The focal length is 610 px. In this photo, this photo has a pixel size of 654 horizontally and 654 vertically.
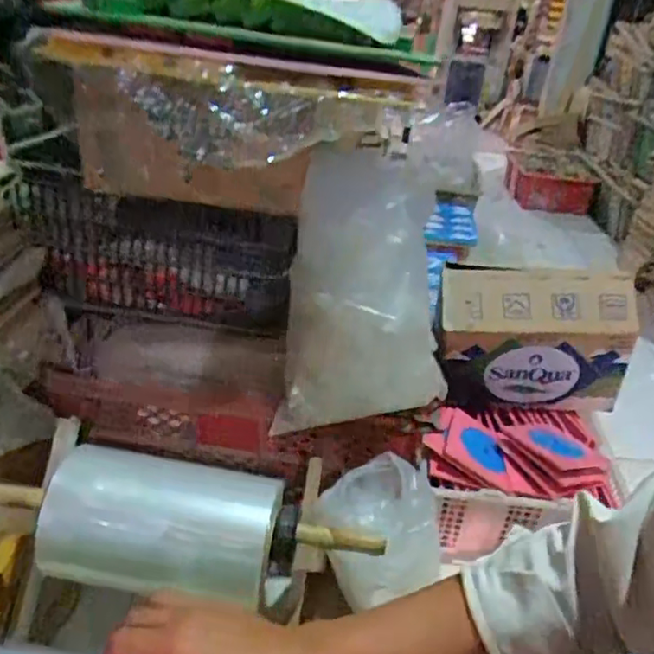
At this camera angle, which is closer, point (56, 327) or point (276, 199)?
point (276, 199)

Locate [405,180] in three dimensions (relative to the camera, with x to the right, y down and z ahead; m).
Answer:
(0.102, -0.188, 0.798)

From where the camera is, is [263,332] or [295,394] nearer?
[295,394]

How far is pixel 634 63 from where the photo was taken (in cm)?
242.0

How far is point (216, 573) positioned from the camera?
0.736m

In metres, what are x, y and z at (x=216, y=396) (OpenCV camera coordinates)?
(-0.168, 0.108, 0.935)

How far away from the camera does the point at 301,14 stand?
0.682 meters

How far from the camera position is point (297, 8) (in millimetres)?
679

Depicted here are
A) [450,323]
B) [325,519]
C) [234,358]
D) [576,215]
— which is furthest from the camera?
[576,215]

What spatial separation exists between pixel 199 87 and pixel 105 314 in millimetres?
483

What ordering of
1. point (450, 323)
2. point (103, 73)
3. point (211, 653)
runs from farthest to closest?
point (450, 323) → point (103, 73) → point (211, 653)

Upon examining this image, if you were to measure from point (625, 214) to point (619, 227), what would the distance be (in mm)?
56

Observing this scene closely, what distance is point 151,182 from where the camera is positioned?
0.808 meters

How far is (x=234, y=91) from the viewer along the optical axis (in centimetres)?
64.2

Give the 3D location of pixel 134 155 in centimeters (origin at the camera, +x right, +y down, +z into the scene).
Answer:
(-23.0, -20.4, 76.3)

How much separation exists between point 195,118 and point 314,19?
0.570ft

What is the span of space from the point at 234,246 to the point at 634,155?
226.6cm

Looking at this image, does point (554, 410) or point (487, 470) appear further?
point (554, 410)

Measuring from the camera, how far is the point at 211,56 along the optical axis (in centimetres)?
62.3

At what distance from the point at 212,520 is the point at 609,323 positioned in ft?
2.557

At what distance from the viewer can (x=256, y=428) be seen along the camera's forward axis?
924 mm

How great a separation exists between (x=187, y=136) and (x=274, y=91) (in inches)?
4.49

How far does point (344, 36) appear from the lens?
0.698m
